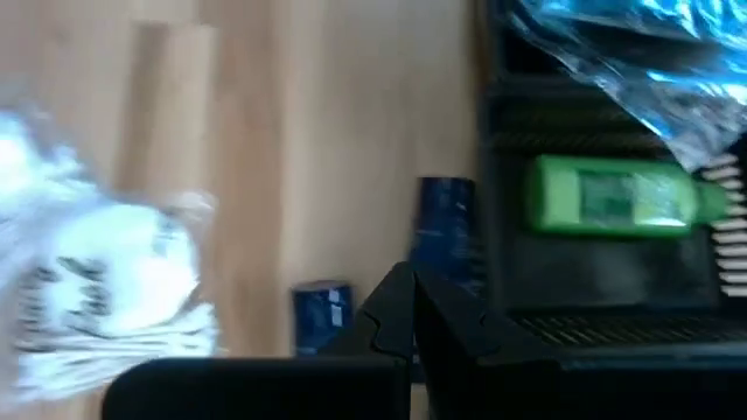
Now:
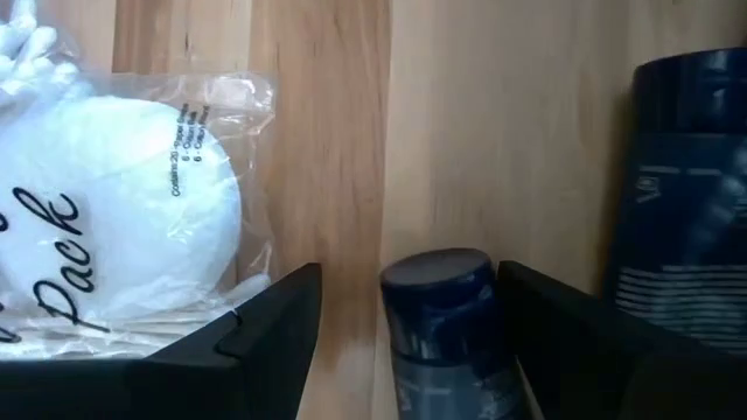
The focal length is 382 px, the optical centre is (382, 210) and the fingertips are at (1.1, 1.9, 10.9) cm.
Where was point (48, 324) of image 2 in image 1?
[76, 339]
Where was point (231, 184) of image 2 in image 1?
[191, 251]
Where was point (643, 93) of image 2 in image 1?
[421, 193]
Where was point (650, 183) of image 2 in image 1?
[418, 239]
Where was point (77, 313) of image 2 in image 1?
[96, 330]
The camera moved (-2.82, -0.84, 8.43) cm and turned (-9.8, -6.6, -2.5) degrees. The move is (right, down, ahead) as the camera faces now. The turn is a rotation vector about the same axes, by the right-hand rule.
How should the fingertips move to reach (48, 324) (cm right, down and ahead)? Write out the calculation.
In image 1: (76, 339)
Lens distortion: small
Without the rotation = (76, 339) rotated by (9.8, 6.6, 2.5) degrees = (148, 252)
Disparity in x = 148 - 48 = 100 px
Pixels from centre = 148 - 382 = -234 px
Depth = (focal length × move right - pixels from centre × move ahead) / disparity = (382 × (-2.82) - (-234) × 8.43) / 100 = (-1077.24 - (-1972.62)) / 100 = 895.38 / 100 = 9.0 cm
Right of the camera = (x - centre x) × depth / focal length = (48 - 382) × 9.0 / 382 = -7.9 cm
Down from the camera = (y - centre y) × depth / focal length = (324 - 210) × 9.0 / 382 = 2.7 cm
From the fingertips = (right, down, depth) - fingertips = (-7.9, 2.7, 9.0) - (1.1, 1.9, 10.9) = (-9.0, 0.8, -1.9) cm
Would closing now pinch that exact spot? no
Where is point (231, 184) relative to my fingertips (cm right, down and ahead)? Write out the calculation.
In image 1: (191, 251)
Lens distortion: small, but the point shifts too little to triangulate reliably
Depth by eye ≈ 9.5 cm
Right of the camera = (x - centre x) × depth / focal length = (231 - 382) × 9.5 / 382 = -3.8 cm
Down from the camera = (y - centre y) × depth / focal length = (184 - 210) × 9.5 / 382 = -0.6 cm
From the fingertips = (right, down, depth) - fingertips = (-3.8, -0.6, 9.5) - (1.1, 1.9, 10.9) = (-4.9, -2.5, -1.4) cm
Would closing now pinch that exact spot? no
